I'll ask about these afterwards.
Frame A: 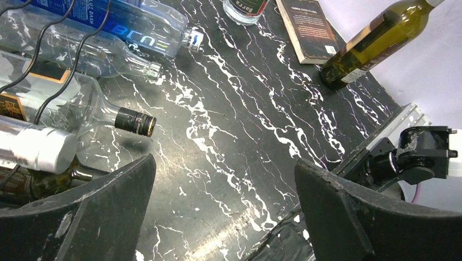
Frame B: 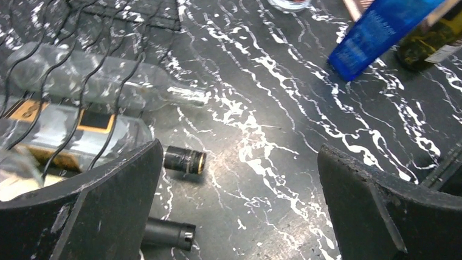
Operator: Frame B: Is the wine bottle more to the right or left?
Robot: right
